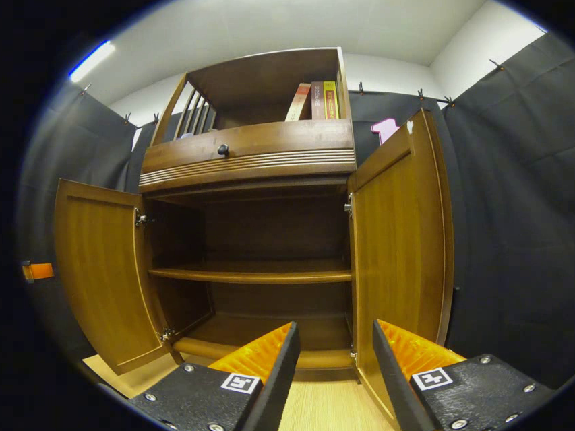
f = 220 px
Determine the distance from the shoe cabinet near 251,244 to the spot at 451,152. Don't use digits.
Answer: One hundred fourteen centimetres.
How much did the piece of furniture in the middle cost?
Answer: The photo can't show what it cost, so I can't tell.
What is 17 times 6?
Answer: 17 times 6 is 102.
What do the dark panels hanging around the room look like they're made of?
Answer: They look like they're made of black cloth.
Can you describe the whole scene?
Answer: A brown wooden cabinet stands in front of dark hangings, with its two lower doors open and empty shelves inside. A few books lean together in the open section at the top, above a drawer with a dark knob. Two gripper fingers with orange pads and black-and-white markers reach in from the bottom of the view.
